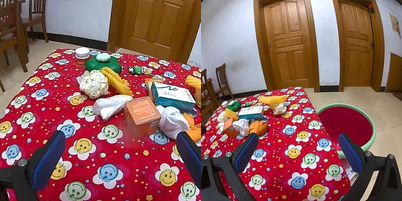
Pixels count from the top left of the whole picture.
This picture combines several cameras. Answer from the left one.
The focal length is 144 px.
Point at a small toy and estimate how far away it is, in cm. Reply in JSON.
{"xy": [136, 70], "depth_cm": 37.9}
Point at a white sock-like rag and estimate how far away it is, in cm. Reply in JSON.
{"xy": [172, 121], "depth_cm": 20.4}
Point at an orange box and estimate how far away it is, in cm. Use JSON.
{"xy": [142, 117], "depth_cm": 21.0}
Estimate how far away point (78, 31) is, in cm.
170.8
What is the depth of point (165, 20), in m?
1.499
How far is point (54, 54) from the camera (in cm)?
42.6
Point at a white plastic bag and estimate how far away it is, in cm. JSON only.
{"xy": [111, 105], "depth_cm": 24.8}
